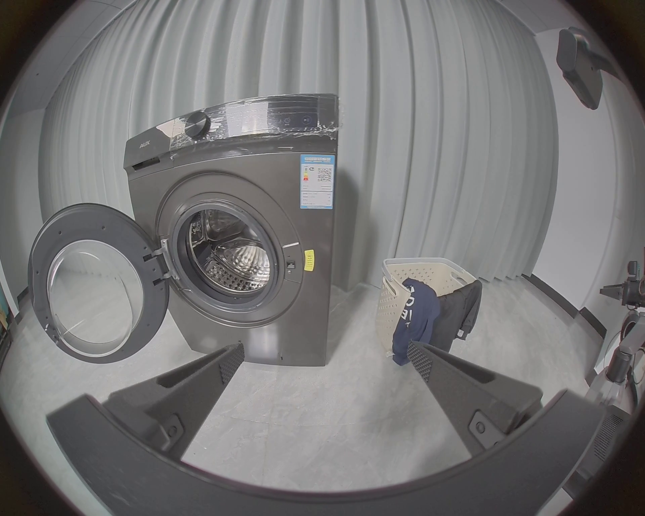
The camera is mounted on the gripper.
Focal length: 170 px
Is it the surface at <250, 181> or the surface at <355, 410> that's farther from the camera?
The surface at <355, 410>
Camera distance of the surface at <204, 176> in inches?
12.9 inches
Distance between the surface at <355, 410> and the surface at <204, 176> please
Report lengths in inches.
31.9 inches
The surface at <338, 359> is further than the surface at <347, 404> by how much in inches?
6.9 inches
Camera-to-surface at <345, 403> range in inches?
19.4 inches
The surface at <466, 305> — depth in inches?
21.1 inches
In three-dimensional space, how far apart are the surface at <250, 181> and the surface at <338, 359> in inches?
27.8 inches
